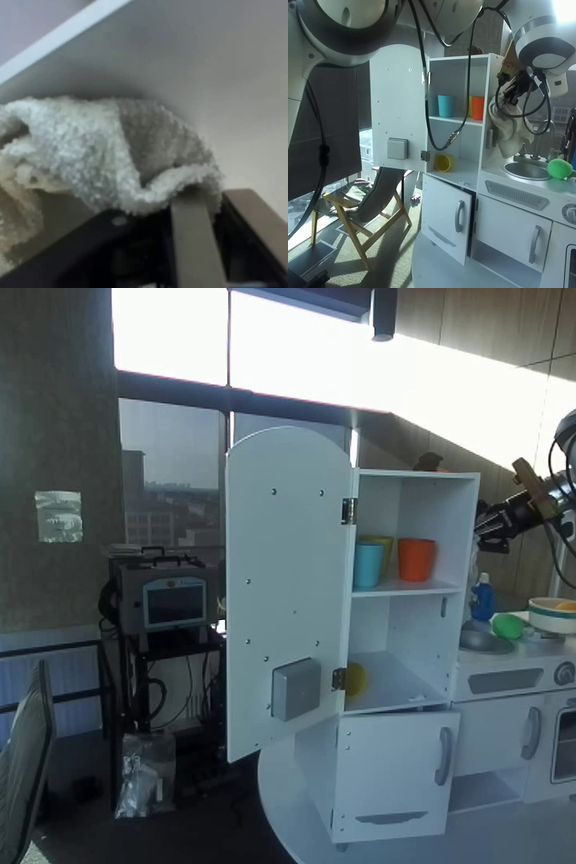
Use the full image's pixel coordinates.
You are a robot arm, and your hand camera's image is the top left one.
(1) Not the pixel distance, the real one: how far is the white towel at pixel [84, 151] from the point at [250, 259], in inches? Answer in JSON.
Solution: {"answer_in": 2.2}
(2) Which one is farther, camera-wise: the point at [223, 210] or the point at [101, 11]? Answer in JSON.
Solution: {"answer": "point at [223, 210]"}
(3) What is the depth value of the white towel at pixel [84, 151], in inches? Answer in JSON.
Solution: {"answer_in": 4.6}
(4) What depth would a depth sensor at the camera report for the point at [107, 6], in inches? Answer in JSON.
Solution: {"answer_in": 4.1}
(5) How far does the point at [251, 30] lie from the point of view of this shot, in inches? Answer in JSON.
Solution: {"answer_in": 4.3}
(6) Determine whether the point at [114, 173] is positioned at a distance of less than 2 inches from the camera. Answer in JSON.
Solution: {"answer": false}
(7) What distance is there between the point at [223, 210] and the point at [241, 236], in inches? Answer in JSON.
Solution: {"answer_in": 0.7}
